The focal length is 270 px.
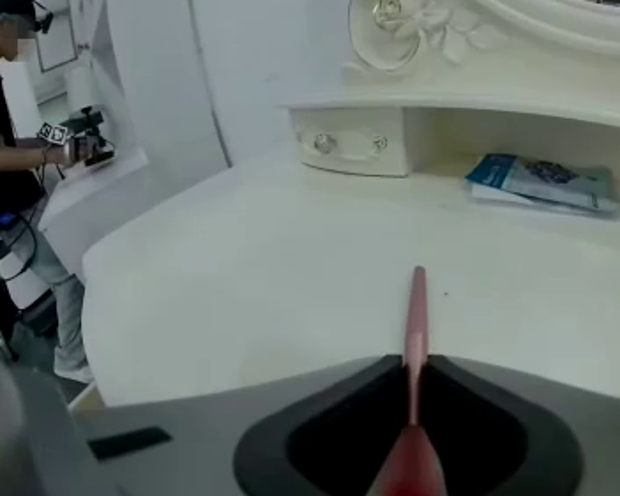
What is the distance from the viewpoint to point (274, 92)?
0.585m

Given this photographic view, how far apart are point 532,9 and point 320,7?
0.355 meters

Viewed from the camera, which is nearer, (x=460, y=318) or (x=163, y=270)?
(x=460, y=318)

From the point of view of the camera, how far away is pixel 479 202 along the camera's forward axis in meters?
0.198

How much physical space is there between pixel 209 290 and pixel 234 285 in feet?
0.067

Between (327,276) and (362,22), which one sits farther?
(362,22)

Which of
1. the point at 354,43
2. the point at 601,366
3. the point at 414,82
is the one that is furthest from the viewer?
the point at 354,43

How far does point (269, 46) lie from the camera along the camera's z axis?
517mm

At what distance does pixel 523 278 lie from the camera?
0.125 m

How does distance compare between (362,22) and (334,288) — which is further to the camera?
(362,22)

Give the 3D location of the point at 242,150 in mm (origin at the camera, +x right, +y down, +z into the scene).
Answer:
(-221, -297, 847)

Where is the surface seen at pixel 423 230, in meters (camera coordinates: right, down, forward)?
(0.085, -0.013, 0.191)

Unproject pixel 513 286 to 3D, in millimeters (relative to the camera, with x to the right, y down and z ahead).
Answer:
(115, 26, 124)

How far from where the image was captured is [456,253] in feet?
0.527

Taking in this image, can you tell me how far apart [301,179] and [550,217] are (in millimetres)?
278

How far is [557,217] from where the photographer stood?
150mm

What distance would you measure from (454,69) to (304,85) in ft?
1.110

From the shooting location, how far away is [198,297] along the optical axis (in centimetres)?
20.4

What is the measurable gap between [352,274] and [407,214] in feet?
0.260

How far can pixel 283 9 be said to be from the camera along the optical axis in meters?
0.433

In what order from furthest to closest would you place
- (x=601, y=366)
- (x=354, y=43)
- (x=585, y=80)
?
(x=354, y=43) > (x=585, y=80) > (x=601, y=366)

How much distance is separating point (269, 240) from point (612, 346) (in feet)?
0.815

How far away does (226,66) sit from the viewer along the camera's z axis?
2.224 ft
